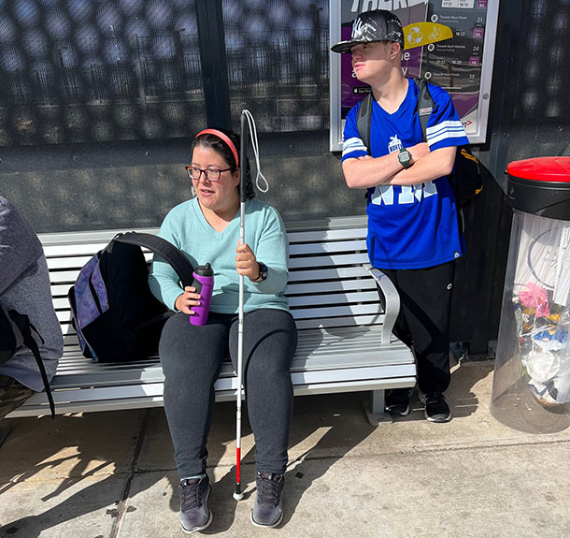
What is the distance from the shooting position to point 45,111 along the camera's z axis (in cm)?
314

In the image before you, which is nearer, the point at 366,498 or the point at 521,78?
the point at 366,498

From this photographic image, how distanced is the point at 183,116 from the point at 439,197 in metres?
1.63

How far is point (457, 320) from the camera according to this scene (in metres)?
3.72

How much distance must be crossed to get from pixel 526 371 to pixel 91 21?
10.5 ft

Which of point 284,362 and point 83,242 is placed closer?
point 284,362

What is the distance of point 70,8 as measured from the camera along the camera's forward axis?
117 inches

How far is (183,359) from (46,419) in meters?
1.35

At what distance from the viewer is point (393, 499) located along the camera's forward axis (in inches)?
97.3

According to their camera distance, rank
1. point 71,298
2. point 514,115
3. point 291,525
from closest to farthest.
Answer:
1. point 291,525
2. point 71,298
3. point 514,115

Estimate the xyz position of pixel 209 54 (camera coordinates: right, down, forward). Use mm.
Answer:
(-452, -1285, 3092)

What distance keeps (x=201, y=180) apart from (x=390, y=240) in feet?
3.57

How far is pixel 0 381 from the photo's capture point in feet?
7.50

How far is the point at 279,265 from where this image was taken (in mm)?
2682

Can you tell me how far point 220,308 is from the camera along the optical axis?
276 centimetres

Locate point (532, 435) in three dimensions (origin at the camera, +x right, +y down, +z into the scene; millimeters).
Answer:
(1394, 938, 2904)

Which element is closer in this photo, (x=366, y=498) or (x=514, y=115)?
(x=366, y=498)

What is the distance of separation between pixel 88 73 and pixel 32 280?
1.40 m

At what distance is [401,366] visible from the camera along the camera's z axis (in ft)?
8.71

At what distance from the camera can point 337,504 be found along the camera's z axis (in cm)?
245

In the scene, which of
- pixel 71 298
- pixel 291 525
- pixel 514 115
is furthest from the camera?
pixel 514 115

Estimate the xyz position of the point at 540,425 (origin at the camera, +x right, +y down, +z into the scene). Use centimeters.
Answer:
(145, 89, 293)

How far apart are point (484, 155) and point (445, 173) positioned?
3.42ft
